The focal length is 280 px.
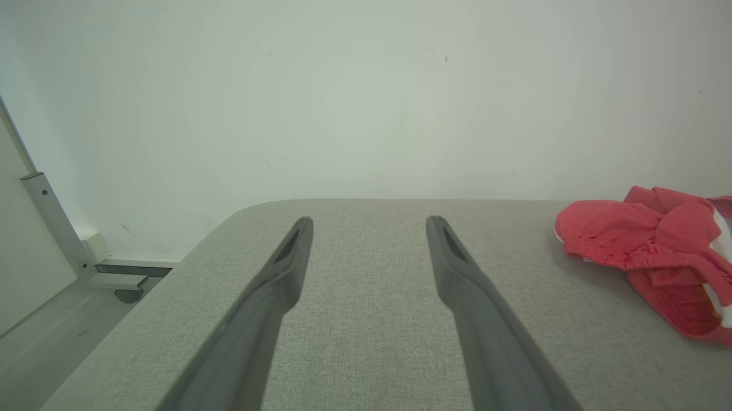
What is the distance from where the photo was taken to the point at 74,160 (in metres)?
0.718

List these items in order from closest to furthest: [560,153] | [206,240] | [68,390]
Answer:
[68,390] → [206,240] → [560,153]

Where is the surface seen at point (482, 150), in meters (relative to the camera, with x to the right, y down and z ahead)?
(0.271, -0.157, 0.633)

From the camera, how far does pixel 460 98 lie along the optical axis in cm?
58.9

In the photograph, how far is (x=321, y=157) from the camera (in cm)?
66.5

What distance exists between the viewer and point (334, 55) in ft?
1.872

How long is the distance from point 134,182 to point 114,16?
39.4 cm

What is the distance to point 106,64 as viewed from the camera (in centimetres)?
60.9

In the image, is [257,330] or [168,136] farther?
[168,136]

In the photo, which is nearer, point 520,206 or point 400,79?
point 520,206

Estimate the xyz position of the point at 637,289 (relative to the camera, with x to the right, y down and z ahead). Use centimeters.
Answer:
(27.0, 7.0, 26.2)

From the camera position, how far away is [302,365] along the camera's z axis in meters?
0.232

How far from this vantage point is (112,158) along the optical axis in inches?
27.91

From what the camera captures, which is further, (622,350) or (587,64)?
(587,64)

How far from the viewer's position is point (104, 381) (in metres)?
0.229

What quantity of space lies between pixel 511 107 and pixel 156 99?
2.662ft

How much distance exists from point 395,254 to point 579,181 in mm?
581

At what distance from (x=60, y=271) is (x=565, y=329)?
1.150 metres

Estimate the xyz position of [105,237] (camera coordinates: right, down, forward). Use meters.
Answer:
(-0.801, 0.060, 0.823)

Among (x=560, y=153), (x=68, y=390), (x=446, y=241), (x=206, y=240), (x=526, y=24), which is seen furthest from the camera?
(x=560, y=153)

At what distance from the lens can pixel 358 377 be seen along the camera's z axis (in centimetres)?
22.2

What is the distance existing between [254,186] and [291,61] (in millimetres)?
312

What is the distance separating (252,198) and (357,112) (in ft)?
1.154
